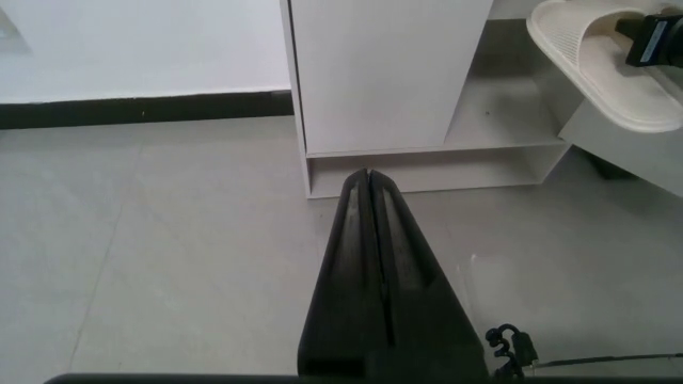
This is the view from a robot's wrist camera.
Taking 1 m as the threshold, is the surface at column 283, row 353 beyond it from the camera? True or false? false
How far is the surface at column 59, row 341 to the surface at column 283, row 353? Answer in a sentence. The vector from the surface at column 59, row 341 to the surface at column 283, row 353 has a length of 0.391 m.
delta depth the surface at column 261, row 160 vs the surface at column 18, row 355? Answer in a sentence. The offset in depth of the surface at column 261, row 160 relative to the surface at column 18, row 355 is 0.232 m.
